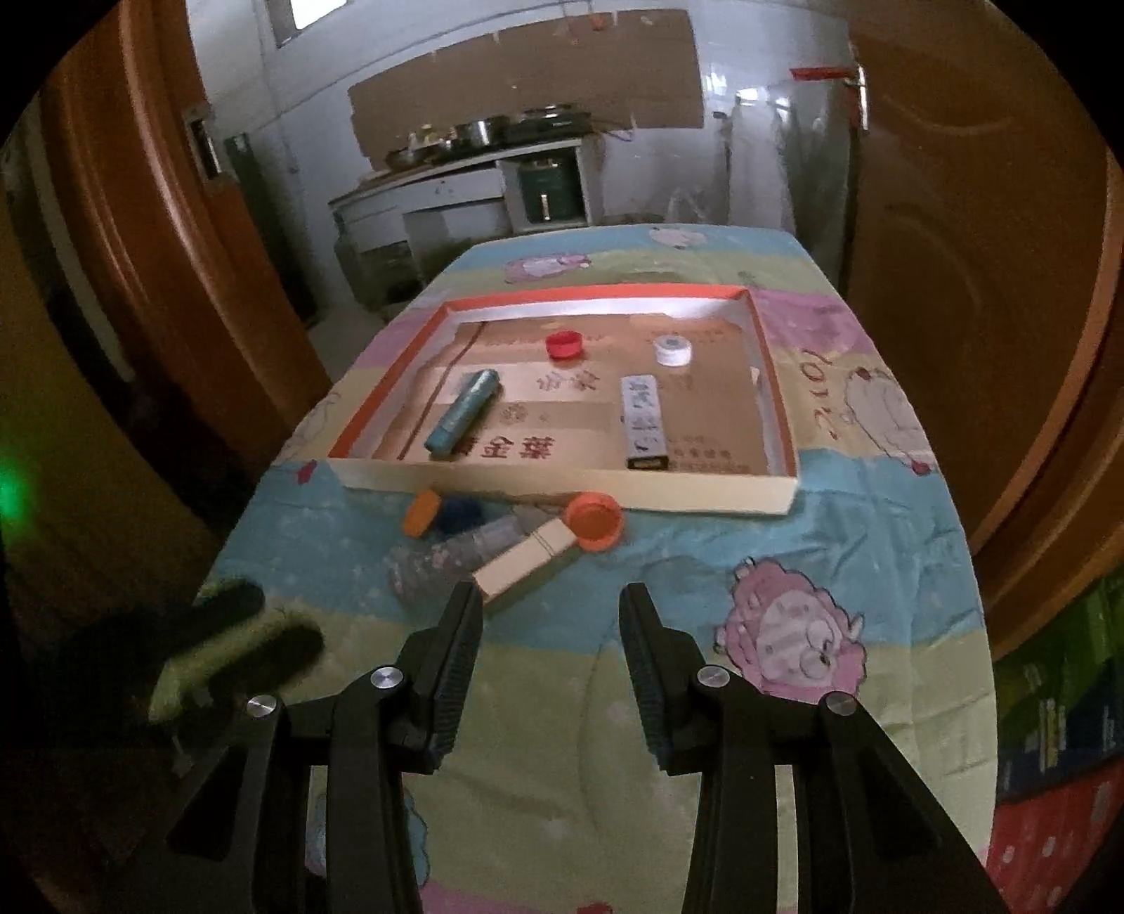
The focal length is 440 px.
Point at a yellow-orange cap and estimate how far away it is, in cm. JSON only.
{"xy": [422, 512], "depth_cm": 24.6}
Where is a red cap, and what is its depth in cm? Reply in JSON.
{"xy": [564, 345], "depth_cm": 33.5}
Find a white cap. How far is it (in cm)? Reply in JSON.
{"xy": [673, 350], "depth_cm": 30.3}
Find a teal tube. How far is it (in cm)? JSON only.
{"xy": [464, 410], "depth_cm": 30.6}
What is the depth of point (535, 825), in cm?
13.9
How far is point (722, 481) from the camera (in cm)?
20.4
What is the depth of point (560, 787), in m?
0.15
